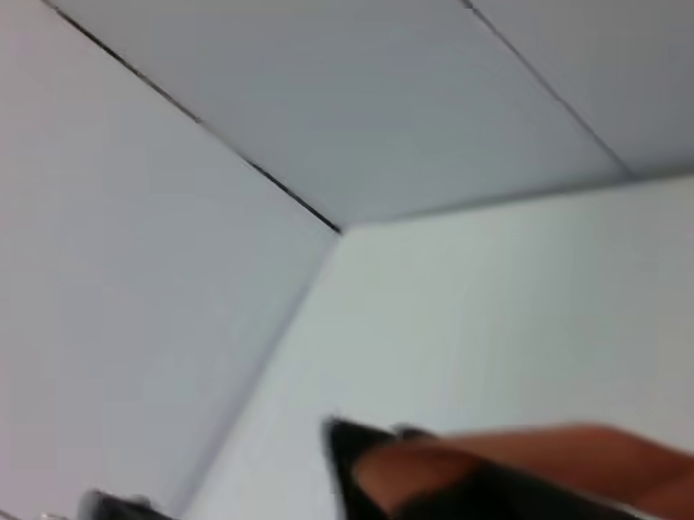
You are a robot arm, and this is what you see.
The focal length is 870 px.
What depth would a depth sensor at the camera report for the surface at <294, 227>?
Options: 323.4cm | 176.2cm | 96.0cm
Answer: 96.0cm
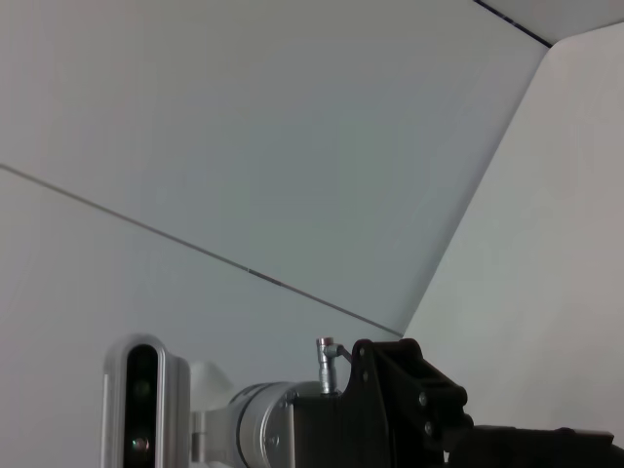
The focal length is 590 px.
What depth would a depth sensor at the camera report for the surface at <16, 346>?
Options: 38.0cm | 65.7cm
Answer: 65.7cm
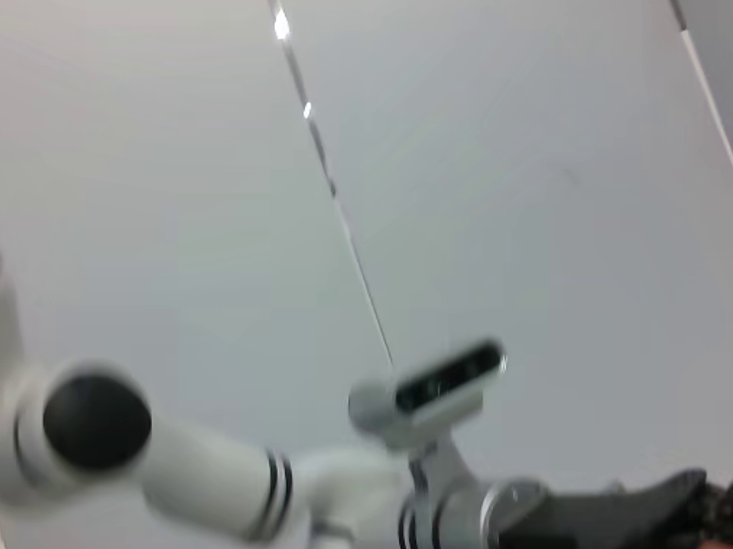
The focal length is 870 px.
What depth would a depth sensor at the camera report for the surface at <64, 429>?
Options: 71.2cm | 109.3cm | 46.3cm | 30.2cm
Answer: 46.3cm
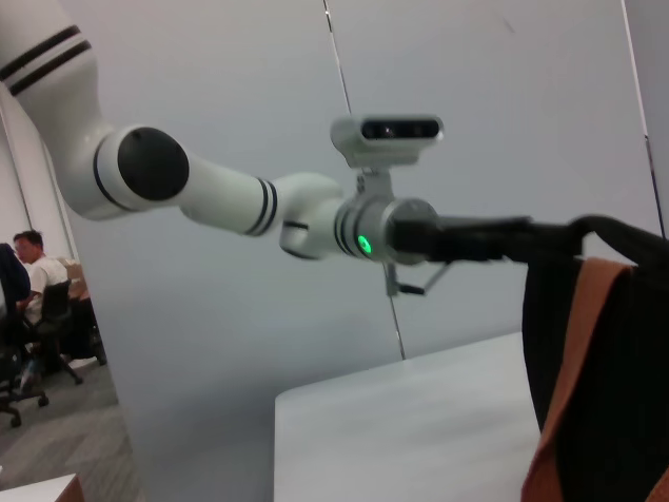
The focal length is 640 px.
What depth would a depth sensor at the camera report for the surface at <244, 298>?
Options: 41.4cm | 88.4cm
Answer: 88.4cm
